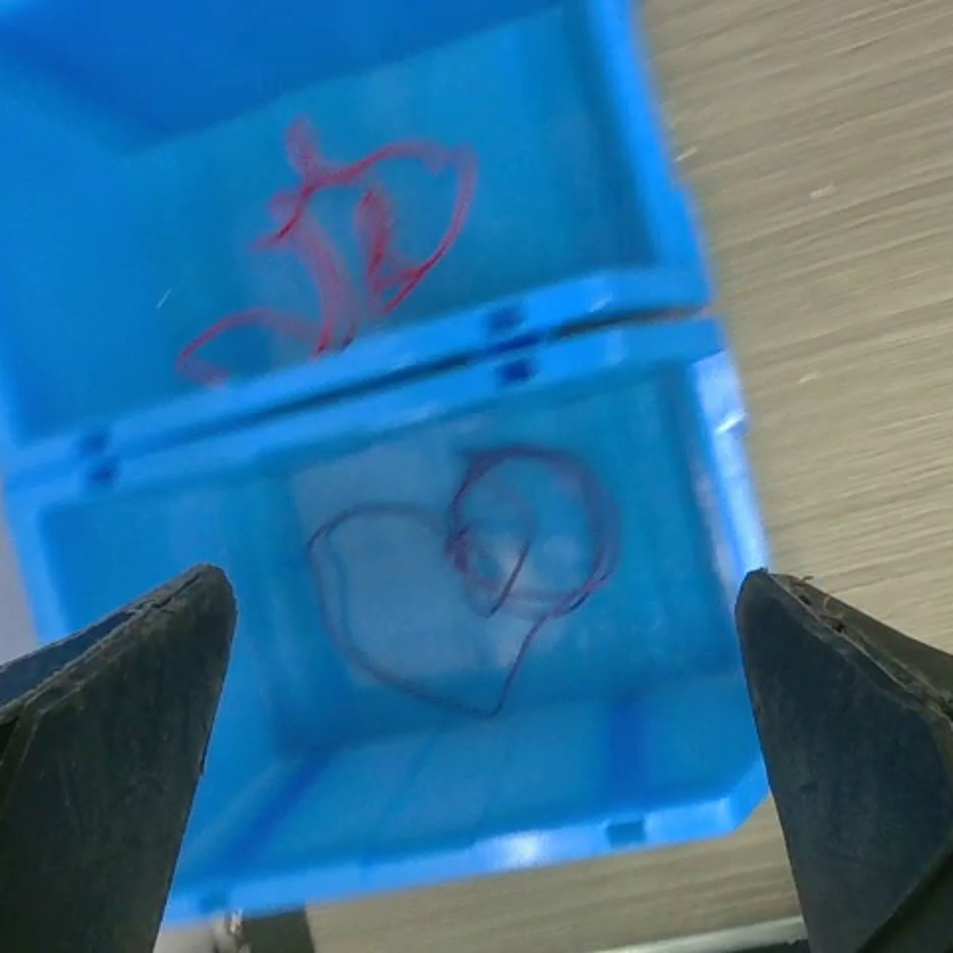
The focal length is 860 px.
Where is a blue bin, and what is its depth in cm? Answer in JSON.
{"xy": [453, 739], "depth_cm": 34.8}
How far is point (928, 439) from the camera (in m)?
0.339
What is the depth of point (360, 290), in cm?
36.3
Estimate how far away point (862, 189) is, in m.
0.336
